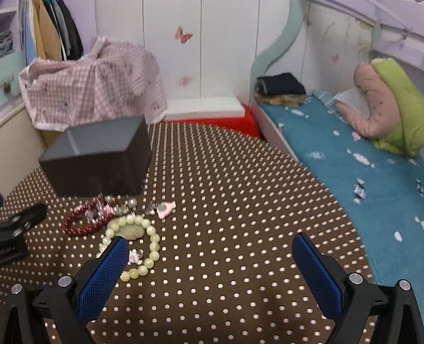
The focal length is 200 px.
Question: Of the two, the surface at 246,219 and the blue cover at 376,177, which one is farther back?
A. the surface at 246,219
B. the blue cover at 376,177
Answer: B.

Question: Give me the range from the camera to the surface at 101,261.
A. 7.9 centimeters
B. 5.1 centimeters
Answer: A.

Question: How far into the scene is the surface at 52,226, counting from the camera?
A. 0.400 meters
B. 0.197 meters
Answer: B.

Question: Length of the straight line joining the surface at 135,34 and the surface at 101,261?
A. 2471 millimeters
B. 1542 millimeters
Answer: B.

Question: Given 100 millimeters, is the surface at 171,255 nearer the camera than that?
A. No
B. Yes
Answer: A.

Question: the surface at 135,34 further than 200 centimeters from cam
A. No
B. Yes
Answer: A.

